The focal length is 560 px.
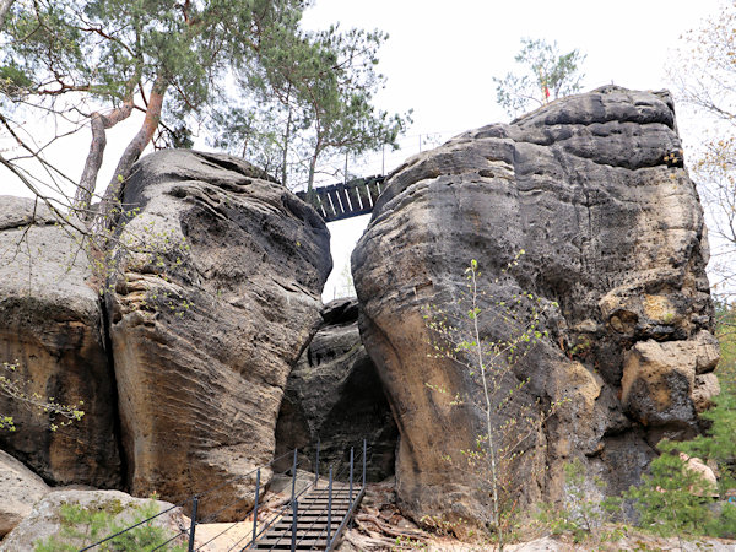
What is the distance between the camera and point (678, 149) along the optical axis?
37.8ft

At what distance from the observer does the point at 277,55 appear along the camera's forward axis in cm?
1427

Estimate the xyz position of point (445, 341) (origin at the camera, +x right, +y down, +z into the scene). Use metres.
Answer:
(1.35, 1.14, 9.76)

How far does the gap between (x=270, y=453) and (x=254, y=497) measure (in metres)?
0.83

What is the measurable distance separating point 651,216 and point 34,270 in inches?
447

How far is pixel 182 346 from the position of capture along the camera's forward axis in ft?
29.8

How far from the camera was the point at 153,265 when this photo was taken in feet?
29.9

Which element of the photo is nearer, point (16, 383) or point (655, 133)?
point (16, 383)

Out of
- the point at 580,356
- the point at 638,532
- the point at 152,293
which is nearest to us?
the point at 638,532

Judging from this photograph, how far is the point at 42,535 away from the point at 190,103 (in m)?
11.9

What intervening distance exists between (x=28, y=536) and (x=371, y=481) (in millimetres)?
7905

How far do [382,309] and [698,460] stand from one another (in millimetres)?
5652

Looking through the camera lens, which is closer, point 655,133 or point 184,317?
point 184,317

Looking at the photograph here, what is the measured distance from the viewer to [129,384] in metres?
9.02

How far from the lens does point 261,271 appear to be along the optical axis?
11.5 meters

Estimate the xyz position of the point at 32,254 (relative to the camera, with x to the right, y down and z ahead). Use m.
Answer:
(-6.04, -0.39, 10.11)

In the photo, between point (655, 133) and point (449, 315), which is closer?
point (449, 315)

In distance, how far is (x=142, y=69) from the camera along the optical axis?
1295 cm

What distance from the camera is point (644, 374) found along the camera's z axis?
9.63 metres

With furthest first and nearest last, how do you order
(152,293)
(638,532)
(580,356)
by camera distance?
(580,356), (152,293), (638,532)

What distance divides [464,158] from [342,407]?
21.1ft

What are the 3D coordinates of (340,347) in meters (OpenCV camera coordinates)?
(-0.71, 1.86, 14.54)

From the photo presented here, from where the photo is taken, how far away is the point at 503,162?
1160 centimetres
